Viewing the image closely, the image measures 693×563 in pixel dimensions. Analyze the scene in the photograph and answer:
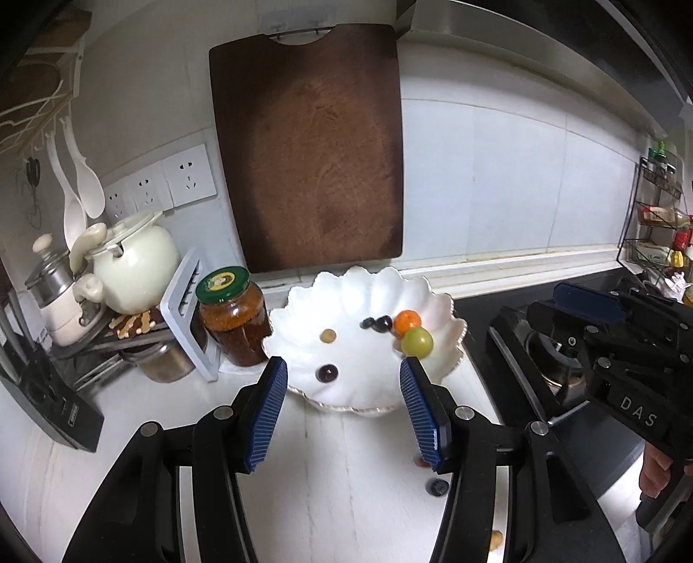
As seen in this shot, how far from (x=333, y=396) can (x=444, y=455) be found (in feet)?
0.948

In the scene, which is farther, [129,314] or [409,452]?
[129,314]

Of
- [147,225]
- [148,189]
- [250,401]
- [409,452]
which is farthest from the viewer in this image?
[148,189]

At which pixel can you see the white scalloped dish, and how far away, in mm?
(438,368), 329 mm

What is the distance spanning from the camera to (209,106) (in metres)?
0.290

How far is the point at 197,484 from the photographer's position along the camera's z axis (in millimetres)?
46

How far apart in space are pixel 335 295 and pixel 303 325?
0.270ft

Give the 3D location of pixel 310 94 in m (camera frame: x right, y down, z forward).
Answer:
(-0.044, -0.270, 0.285)

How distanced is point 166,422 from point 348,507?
29.9cm

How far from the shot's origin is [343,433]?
0.306 meters

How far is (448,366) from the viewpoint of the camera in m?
0.310

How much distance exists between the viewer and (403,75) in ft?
0.958

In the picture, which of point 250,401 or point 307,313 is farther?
point 307,313

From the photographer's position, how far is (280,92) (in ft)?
0.911

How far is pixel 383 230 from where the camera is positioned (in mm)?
418

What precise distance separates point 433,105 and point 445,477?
518 mm

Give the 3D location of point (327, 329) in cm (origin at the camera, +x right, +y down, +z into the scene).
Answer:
(-2.5, 5.6, 41.7)

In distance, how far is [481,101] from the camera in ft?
1.036
